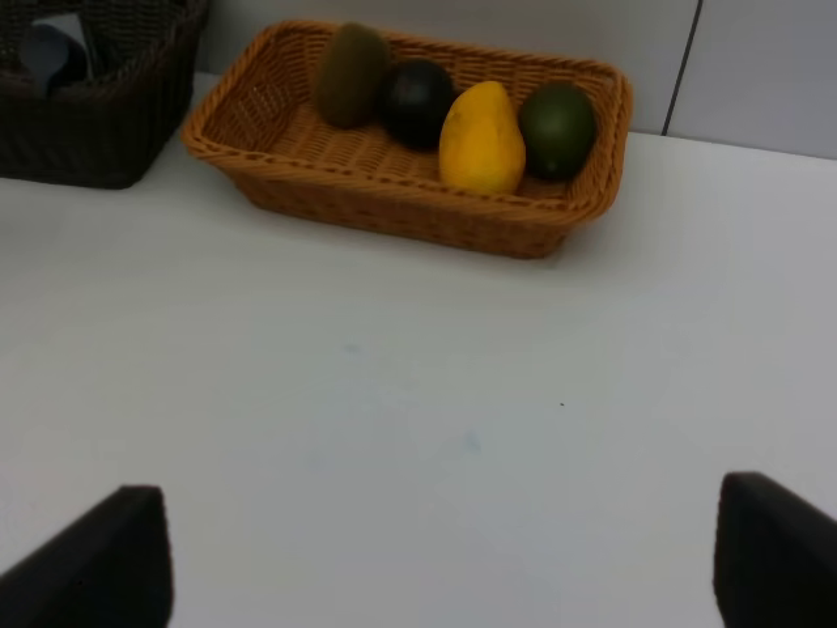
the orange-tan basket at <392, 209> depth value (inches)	22
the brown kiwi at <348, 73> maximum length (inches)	3
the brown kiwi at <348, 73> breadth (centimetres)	5
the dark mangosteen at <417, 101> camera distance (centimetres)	60
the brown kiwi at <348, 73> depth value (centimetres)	62
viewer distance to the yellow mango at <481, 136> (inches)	22
